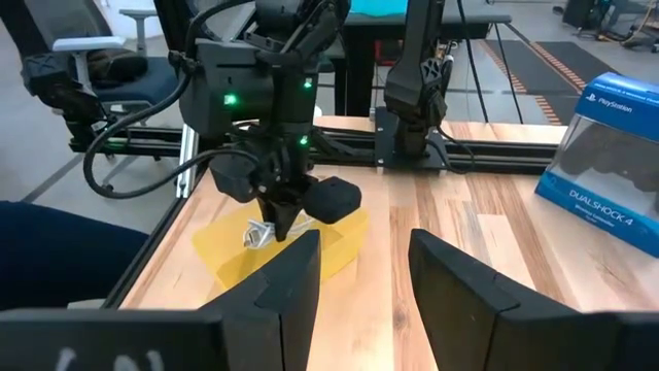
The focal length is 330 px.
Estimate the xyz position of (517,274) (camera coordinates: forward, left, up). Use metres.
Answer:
(0.412, -0.230, -0.109)

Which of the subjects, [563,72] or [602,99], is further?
[563,72]

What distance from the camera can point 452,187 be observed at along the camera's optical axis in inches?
21.36

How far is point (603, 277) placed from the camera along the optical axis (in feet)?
1.334

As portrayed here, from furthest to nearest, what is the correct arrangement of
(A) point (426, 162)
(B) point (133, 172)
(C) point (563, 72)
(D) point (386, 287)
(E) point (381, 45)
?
(C) point (563, 72) → (B) point (133, 172) → (E) point (381, 45) → (A) point (426, 162) → (D) point (386, 287)

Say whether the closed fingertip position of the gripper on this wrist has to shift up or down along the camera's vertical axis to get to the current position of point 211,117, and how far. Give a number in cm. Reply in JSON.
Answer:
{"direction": "up", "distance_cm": 7.4}

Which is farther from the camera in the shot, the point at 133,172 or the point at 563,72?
the point at 563,72

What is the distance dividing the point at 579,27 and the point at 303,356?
5092 mm

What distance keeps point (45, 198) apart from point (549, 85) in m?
3.510

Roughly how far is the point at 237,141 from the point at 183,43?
253mm

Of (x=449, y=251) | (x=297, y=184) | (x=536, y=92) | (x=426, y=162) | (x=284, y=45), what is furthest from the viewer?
(x=536, y=92)

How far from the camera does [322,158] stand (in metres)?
0.587

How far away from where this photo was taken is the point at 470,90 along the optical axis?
2.518m

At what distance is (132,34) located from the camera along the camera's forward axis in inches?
71.21

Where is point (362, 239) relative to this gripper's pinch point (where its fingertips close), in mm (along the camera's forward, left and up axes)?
(318, -27, -49)

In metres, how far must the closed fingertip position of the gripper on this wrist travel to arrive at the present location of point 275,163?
0.219

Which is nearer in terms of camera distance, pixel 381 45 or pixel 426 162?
pixel 426 162

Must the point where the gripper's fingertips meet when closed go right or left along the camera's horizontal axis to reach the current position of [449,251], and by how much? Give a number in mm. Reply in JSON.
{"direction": "right", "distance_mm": 20}

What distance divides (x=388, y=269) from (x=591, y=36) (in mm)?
4538

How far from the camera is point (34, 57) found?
53.3 cm

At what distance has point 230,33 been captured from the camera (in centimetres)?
27.2

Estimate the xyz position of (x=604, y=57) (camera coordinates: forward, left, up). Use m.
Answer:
(3.162, -2.611, 1.250)

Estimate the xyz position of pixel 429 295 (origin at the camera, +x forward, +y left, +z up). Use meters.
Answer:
(0.086, -0.025, -0.028)

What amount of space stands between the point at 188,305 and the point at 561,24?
5066 mm

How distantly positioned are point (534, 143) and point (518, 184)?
0.113 meters

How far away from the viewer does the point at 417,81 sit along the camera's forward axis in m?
0.460

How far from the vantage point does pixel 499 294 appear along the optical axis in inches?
2.51
